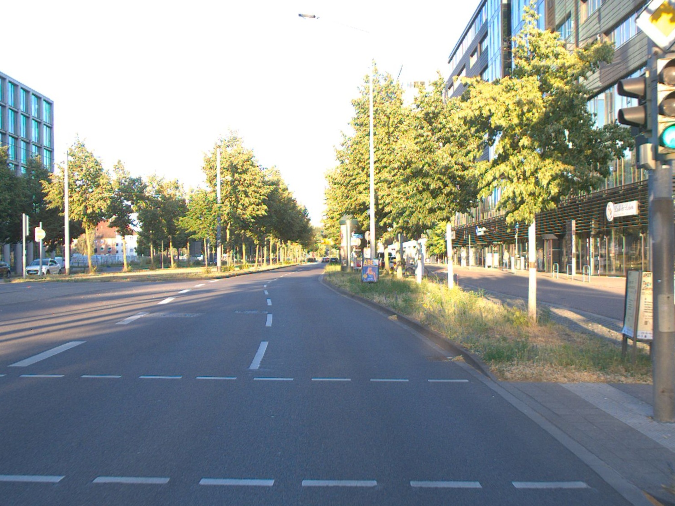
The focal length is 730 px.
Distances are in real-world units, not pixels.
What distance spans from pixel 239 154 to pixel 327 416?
2088 inches

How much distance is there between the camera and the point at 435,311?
1474 centimetres

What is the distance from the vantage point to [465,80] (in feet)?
42.3

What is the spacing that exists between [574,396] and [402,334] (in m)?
6.24

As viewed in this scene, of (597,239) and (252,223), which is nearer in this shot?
(597,239)

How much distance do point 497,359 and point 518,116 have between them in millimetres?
3987

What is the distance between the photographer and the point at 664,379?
8.88 meters

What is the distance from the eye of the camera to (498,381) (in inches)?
346

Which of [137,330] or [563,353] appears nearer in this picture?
[563,353]

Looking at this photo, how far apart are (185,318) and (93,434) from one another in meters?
11.0

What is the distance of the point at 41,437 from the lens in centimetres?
608

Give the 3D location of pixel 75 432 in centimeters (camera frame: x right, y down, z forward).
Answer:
(-223, 146, 625)

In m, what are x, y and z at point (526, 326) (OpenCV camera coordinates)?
(3.28, 1.22, 12.66)

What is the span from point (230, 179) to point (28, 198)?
1316 inches

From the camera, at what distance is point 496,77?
1313 centimetres

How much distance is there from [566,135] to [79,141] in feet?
177

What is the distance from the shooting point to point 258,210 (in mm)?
58807

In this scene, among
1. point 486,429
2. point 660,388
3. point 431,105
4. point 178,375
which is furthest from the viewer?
point 431,105

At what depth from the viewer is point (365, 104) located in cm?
3740

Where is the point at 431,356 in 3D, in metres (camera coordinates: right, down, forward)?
(1.42, 1.48, 10.95)

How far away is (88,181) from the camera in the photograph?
57.3 metres

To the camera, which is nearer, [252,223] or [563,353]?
[563,353]

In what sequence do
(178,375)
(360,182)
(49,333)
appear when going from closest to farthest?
1. (178,375)
2. (49,333)
3. (360,182)
